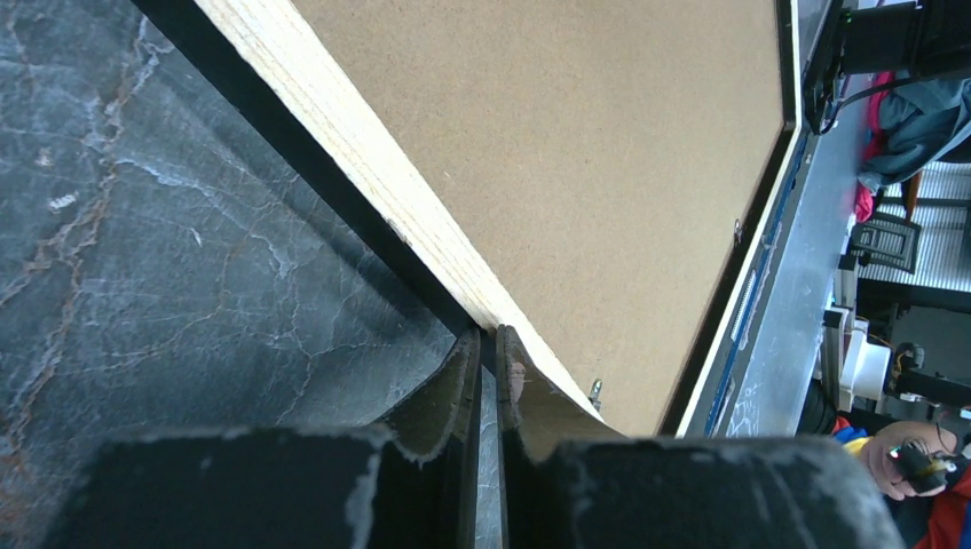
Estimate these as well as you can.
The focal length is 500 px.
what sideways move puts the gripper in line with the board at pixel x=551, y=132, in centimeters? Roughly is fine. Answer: Looks like 2 centimeters right.
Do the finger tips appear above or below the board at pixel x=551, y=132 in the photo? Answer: In the photo, the finger tips are below the board at pixel x=551, y=132.
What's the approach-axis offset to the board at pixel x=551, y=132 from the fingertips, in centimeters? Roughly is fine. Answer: The board at pixel x=551, y=132: 6 centimeters.
